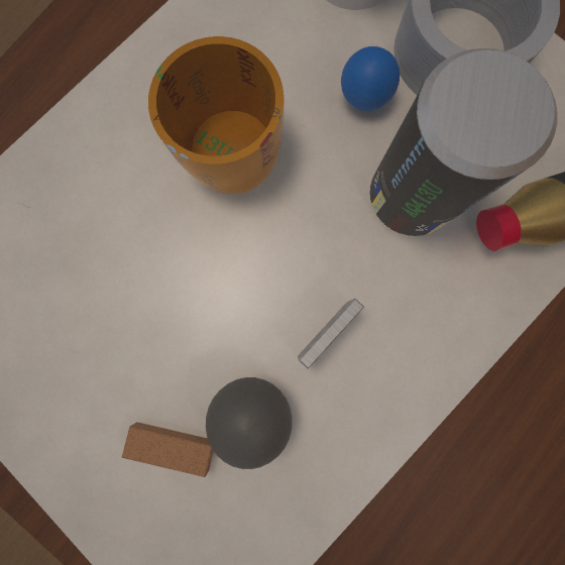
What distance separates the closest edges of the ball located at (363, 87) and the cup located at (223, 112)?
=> 53 mm
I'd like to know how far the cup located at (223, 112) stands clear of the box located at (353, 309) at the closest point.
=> 107 mm
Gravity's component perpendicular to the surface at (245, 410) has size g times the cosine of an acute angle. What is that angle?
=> 25°
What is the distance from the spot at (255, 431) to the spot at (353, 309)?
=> 96 mm
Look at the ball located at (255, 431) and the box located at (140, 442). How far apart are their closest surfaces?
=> 8 mm
